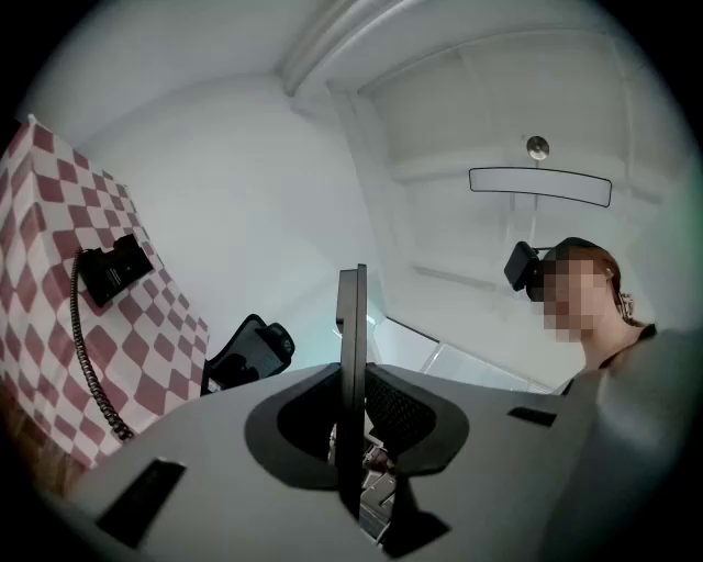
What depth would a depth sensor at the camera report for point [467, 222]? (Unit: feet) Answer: About 5.3 feet.
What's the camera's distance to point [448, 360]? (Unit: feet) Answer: About 5.3 feet.
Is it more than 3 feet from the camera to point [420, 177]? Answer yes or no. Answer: Yes.
